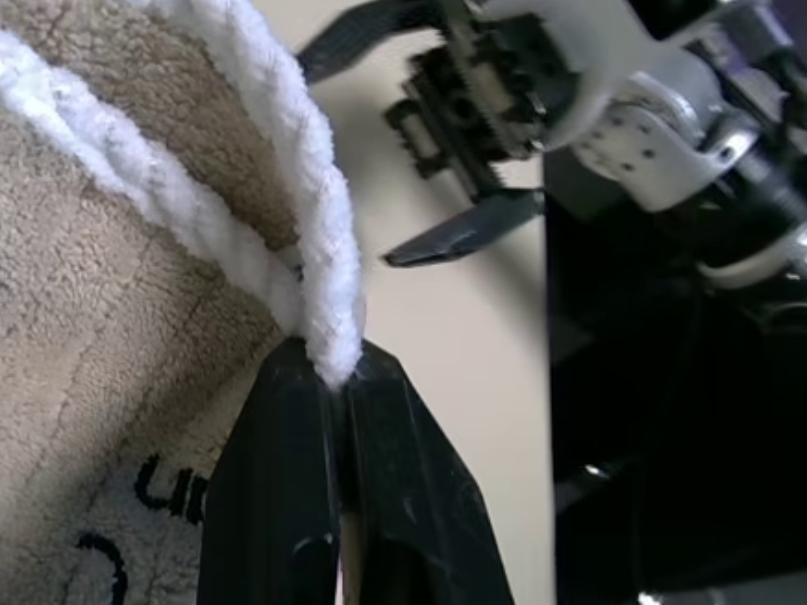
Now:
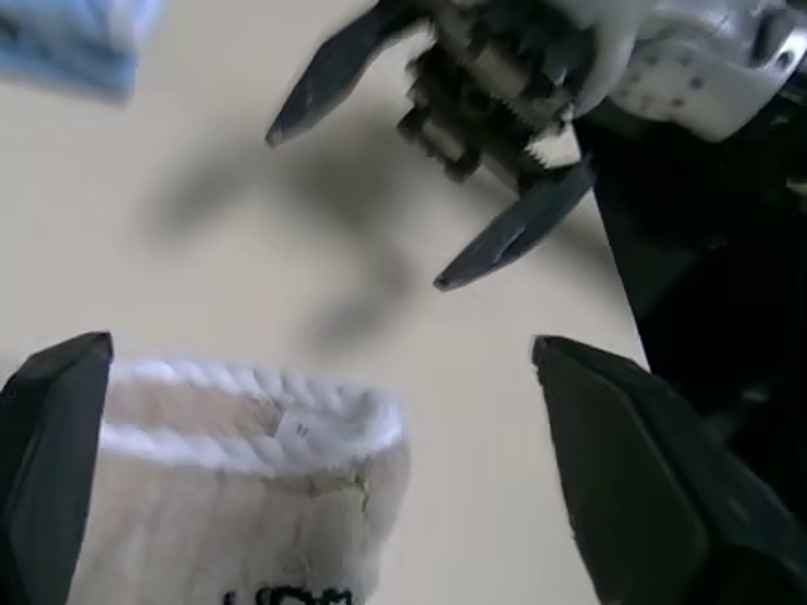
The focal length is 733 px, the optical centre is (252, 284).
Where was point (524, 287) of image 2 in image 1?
[452, 289]
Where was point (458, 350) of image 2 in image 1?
[383, 319]
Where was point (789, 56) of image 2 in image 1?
[731, 152]
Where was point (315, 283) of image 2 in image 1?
hidden
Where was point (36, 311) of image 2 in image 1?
hidden
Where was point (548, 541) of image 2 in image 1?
hidden
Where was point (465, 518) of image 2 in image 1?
hidden
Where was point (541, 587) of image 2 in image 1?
hidden
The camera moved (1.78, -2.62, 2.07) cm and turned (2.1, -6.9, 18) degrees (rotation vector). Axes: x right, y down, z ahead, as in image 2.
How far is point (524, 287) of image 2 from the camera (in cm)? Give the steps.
Same point in image 1: (452, 289)
Lens distortion: small
With the camera's turn undone = (452, 289) rotated by (-2.1, 6.9, -18) degrees = (544, 237)
Disparity in y = 237 − 287 = -50 px
Pixels from centre = 237 − 284 = -47 px
Depth = (focal length × move down − pixels from centre × move ahead) ÷ disparity = (733 × (-2.62) − (-47) × 2.07) ÷ (-50) = (-1920.46 − (-97.29)) ÷ (-50) = -1823.17 ÷ (-50) = 36.5 cm
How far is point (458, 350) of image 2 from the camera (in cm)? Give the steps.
Same point in image 1: (383, 319)
Lens distortion: small
With the camera's turn undone = (383, 319) rotated by (-2.1, 6.9, -18) degrees = (484, 289)
Disparity in y = 289 − 350 = -61 px
Pixels from centre = 289 − 284 = 5 px
Depth = (focal length × move down − pixels from centre × move ahead) ÷ disparity = (733 × (-2.62) − 5 × 2.07) ÷ (-61) = (-1920.46 − 10.35) ÷ (-61) = -1930.81 ÷ (-61) = 31.7 cm
